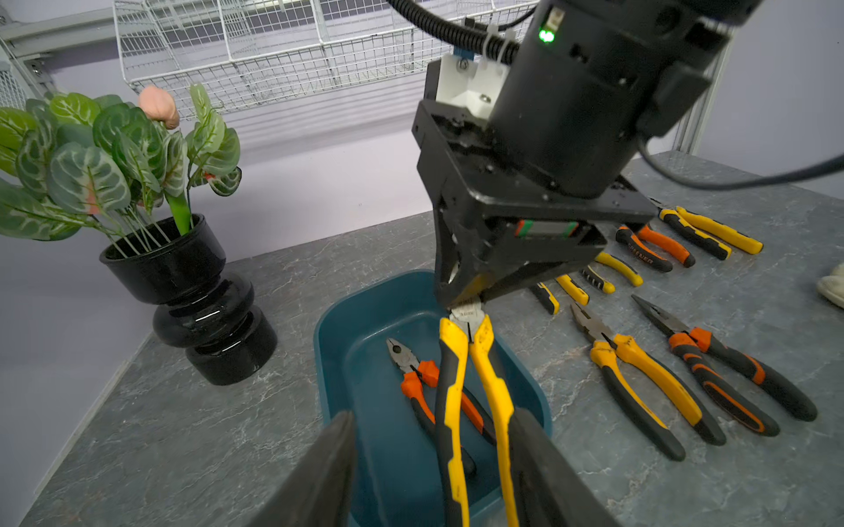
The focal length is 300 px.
<question>Would the gripper still be short of the teal storage box near <360, 347> after advancing 400 mm in the direction it points? Return a boolean.</question>
<answer>false</answer>
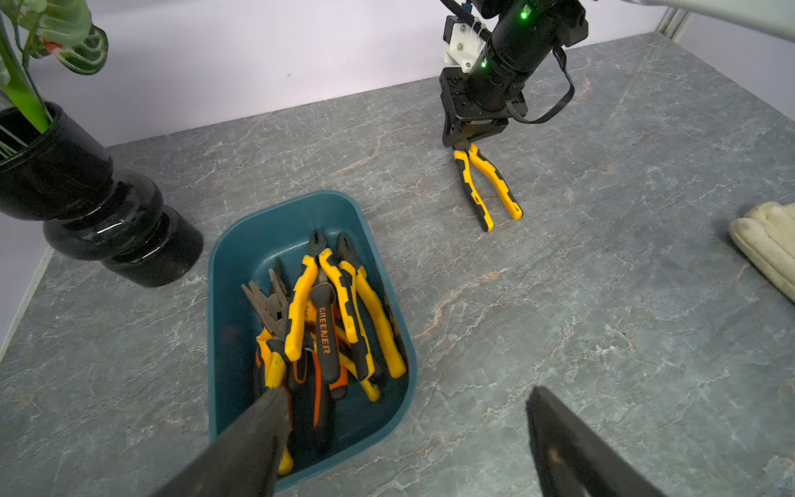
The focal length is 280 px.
<question>Would the gripper still be short of the dark teal storage box near <258, 240> after advancing 430 mm in the direction it points? Return a boolean.</question>
<answer>false</answer>
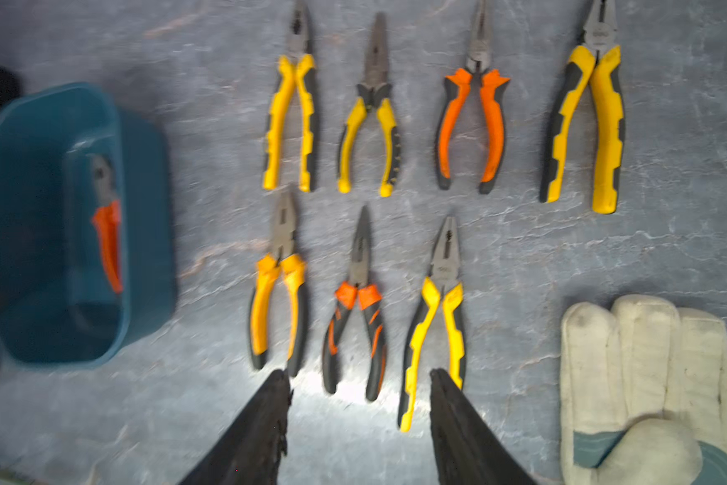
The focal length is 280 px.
<question>Would the gripper still be short of the laid-out pliers near <453, 299> after advancing 50 mm in the direction it points? Return a boolean.</question>
<answer>true</answer>
